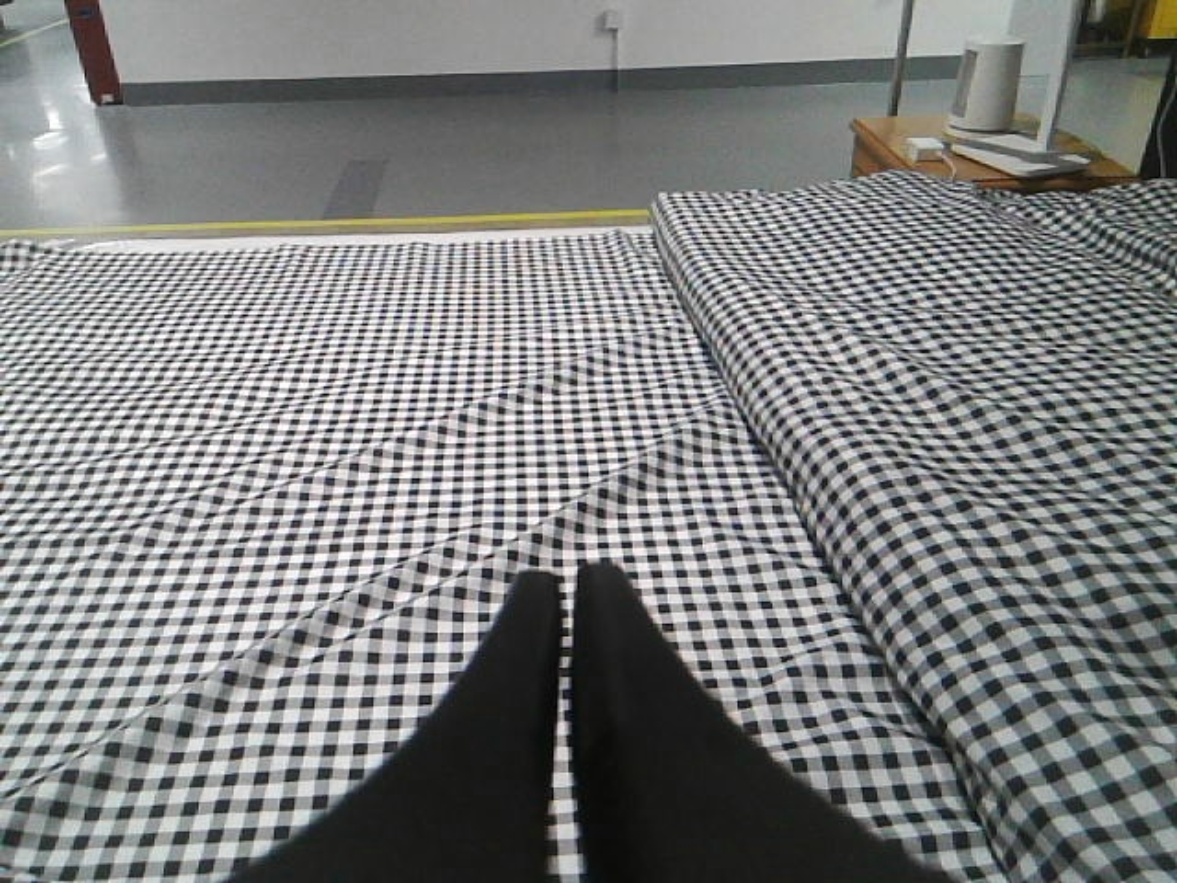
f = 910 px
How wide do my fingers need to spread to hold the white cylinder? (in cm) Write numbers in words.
eleven centimetres
